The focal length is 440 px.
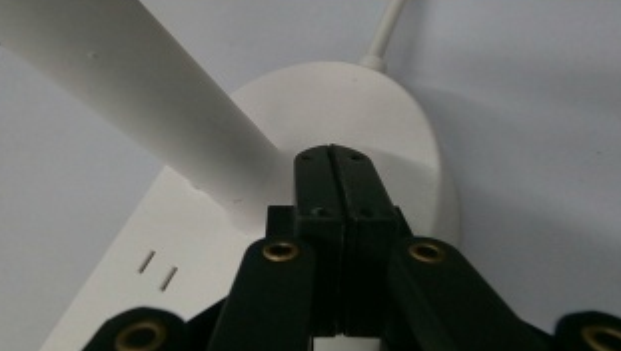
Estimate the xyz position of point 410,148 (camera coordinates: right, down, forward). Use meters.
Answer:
(0.027, -0.007, 0.118)

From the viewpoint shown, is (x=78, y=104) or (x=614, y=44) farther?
(x=78, y=104)

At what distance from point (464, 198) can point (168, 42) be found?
98 mm

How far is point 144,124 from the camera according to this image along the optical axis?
0.285 ft

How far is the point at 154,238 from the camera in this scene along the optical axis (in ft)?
0.467

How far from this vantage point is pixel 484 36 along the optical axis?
16.1cm

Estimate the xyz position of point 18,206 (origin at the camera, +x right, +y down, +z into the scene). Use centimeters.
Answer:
(-17.4, 1.9, 24.9)

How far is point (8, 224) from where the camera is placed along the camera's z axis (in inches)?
9.61

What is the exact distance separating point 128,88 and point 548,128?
0.395ft

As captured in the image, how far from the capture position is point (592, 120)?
0.429 ft

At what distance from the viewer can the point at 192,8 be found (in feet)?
0.867

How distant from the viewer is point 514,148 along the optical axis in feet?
0.450

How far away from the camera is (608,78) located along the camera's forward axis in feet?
0.440

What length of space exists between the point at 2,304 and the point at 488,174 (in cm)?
23.1

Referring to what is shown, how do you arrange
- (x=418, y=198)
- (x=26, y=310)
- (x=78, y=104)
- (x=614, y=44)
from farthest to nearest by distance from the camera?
(x=78, y=104) > (x=26, y=310) > (x=614, y=44) > (x=418, y=198)

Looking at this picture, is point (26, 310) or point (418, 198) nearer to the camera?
point (418, 198)

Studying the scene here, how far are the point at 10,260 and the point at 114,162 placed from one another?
0.255 feet

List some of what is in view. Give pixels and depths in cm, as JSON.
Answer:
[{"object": "stem", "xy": [90, 38], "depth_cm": 7.0}]
